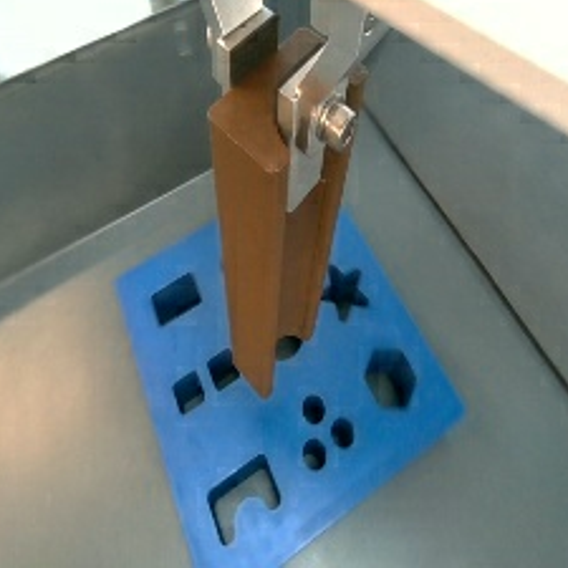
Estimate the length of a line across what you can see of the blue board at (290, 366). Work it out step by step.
Real size ≈ 22.4 cm
Edges: (160, 443), (399, 303)
Size in the image = √((399 - 160)² + (443 - 303)²) = 277 px
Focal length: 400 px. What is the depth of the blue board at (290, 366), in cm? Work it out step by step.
Distance = focal length · real size / size in the image = 400 · 22.4 / 277 = 32.3 cm
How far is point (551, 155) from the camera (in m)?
0.323
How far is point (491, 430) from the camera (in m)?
0.353
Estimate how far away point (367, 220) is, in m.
0.451
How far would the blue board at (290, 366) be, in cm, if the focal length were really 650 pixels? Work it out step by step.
Distance = focal length · real size / size in the image = 650 · 22.4 / 277 = 52.6 cm
